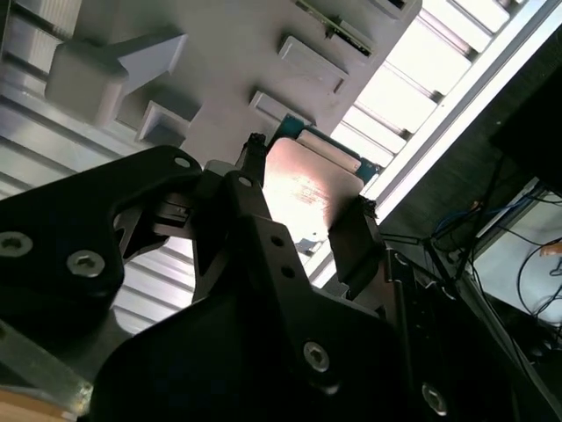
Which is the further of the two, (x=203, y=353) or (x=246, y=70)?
(x=246, y=70)

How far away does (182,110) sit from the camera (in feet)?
0.903

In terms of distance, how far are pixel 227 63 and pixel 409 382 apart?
26.8 cm

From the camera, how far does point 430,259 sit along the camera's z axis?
1.248 m

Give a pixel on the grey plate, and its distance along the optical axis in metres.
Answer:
[219, 52], 0.274 metres

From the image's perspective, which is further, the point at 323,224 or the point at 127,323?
the point at 127,323

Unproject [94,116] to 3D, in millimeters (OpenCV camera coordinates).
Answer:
(-86, -43, 161)

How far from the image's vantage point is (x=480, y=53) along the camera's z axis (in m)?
0.279

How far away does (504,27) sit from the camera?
26.8 centimetres

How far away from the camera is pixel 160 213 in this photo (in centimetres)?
10.2

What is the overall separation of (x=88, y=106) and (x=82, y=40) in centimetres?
15.8

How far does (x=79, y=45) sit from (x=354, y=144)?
0.231 meters

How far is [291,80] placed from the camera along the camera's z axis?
284mm

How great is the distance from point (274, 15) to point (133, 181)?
222 millimetres

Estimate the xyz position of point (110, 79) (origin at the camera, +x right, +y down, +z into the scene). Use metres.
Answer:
(-0.075, -0.057, 0.153)

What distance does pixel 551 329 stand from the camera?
1.553m

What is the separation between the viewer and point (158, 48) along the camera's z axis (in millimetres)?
221

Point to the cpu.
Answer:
(302,197)

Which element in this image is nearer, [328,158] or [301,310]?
[301,310]
